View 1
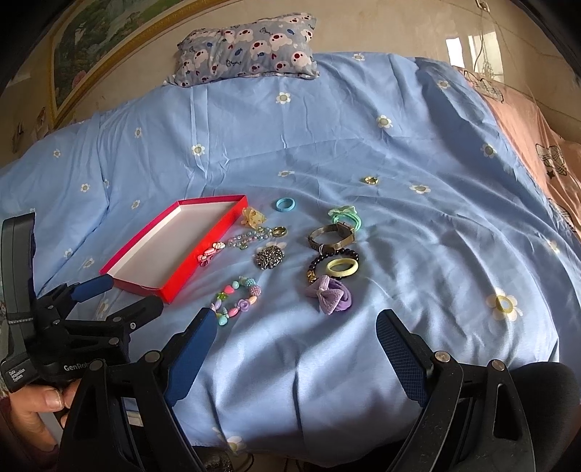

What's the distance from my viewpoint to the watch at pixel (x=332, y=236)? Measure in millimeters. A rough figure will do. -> ~321 mm
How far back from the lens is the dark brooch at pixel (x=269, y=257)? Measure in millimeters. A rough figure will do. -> ~307 mm
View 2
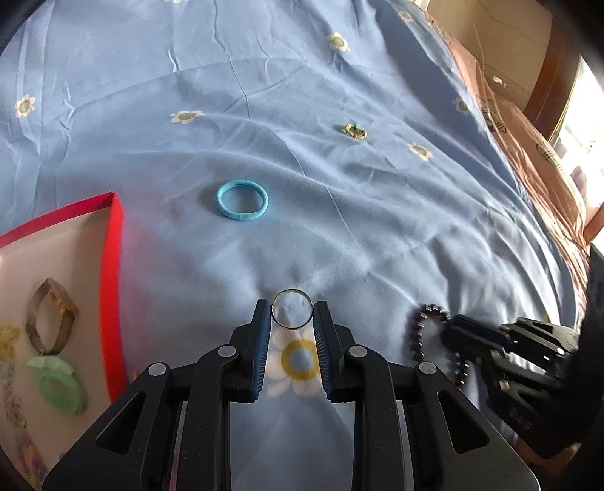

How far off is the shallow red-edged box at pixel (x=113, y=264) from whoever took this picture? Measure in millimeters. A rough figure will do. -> ~127 mm
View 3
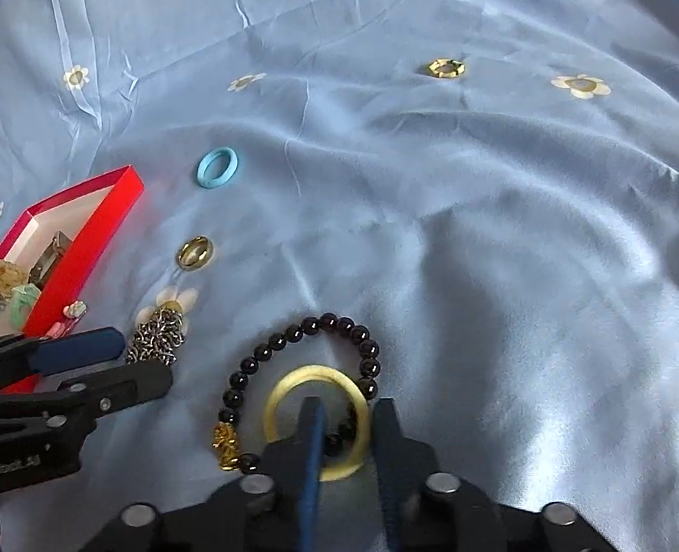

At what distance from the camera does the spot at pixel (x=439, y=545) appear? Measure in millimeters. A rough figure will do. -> ~60 mm
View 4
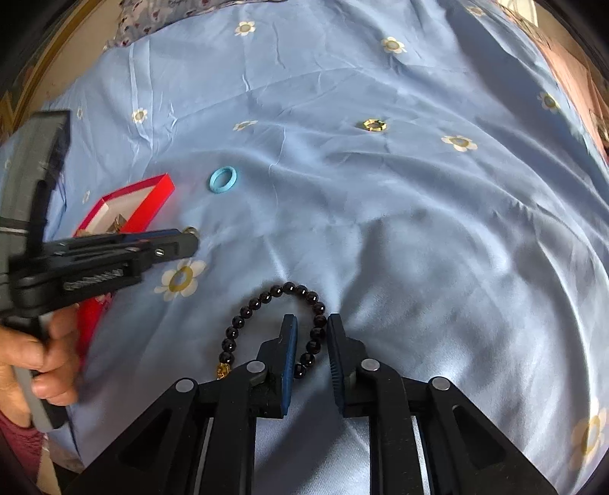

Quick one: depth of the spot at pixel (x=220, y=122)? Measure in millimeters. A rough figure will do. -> ~380 mm
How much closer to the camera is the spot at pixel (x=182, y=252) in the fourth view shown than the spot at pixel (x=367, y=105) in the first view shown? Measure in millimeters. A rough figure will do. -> 384 mm
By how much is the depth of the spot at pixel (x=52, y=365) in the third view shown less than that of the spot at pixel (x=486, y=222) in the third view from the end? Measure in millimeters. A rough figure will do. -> 54 mm
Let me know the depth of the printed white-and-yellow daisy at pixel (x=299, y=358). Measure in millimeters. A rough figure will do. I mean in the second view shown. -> ~127 mm
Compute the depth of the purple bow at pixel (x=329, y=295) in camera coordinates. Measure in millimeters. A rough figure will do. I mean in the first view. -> ~201 mm
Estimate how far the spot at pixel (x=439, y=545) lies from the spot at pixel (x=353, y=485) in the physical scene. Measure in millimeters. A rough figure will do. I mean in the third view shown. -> ~48 mm
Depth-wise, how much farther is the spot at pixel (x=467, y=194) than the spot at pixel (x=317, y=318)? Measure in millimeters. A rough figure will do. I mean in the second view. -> ~132 mm
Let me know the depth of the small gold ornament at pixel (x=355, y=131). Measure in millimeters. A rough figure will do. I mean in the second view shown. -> ~280 mm
